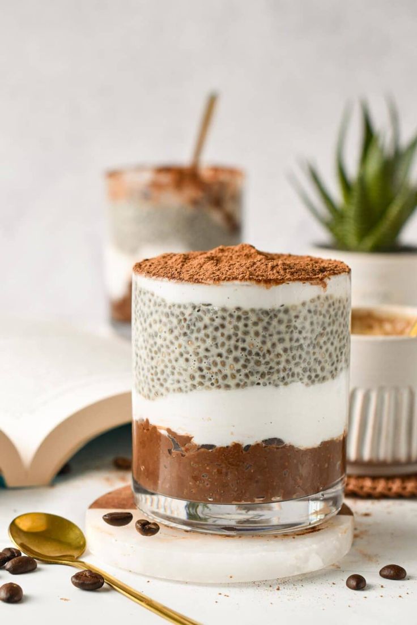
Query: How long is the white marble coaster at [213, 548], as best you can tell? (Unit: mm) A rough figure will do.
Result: About 97mm
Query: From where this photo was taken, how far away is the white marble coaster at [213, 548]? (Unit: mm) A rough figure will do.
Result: About 497mm
